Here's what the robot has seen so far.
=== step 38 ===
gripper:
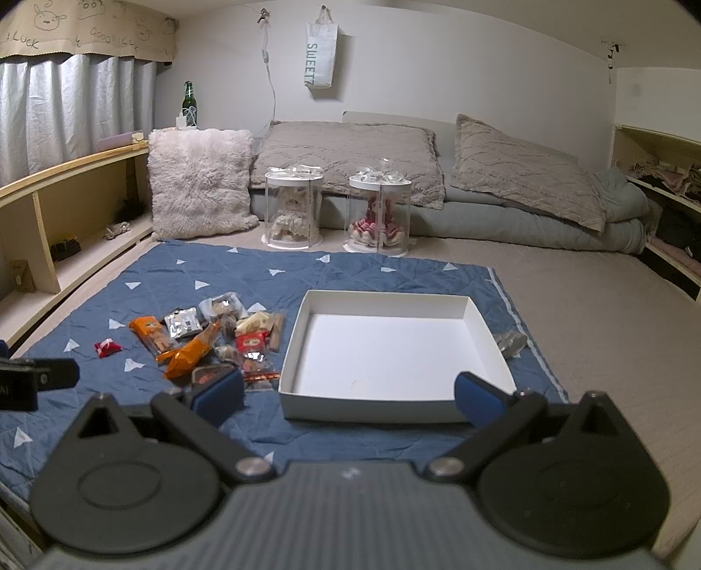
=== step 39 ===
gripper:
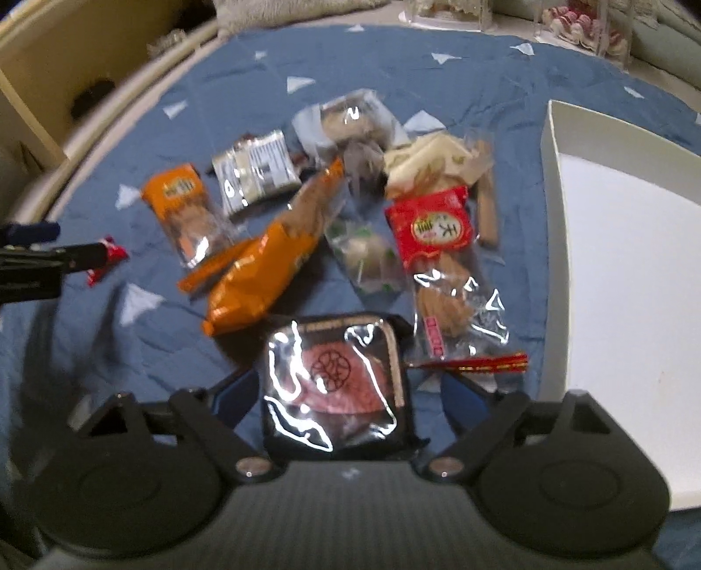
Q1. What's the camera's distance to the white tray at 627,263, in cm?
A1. Approximately 17.2 centimetres

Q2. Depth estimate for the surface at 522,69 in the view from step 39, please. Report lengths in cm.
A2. Approximately 28.4 centimetres

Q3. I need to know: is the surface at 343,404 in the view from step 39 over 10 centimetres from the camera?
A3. Yes

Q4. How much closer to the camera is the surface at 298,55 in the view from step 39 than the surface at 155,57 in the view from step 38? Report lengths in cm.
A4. 62.5 centimetres

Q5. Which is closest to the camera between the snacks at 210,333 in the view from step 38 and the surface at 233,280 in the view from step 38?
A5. The snacks at 210,333 in the view from step 38

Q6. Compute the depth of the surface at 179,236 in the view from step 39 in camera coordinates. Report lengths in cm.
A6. Approximately 21.4 centimetres

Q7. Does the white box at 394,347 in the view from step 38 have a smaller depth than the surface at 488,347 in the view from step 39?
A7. No

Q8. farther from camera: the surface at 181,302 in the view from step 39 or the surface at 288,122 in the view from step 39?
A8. The surface at 288,122 in the view from step 39

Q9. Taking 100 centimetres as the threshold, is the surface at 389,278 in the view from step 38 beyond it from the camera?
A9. No

